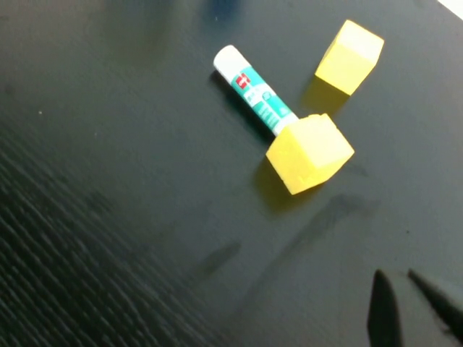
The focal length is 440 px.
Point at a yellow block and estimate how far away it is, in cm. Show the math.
Location: (351, 57)
Opposite edges: (330, 46), (371, 70)
Apparent size = sqrt((371 - 330)^2 + (70 - 46)^2) = 48 px
True size ≈ 3.6 cm
Depth = focal length * true size / apparent size = 440 * 3.6 / 48 = 33.0 cm
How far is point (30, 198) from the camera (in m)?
0.22
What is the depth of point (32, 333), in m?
0.19
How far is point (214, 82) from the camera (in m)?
0.30
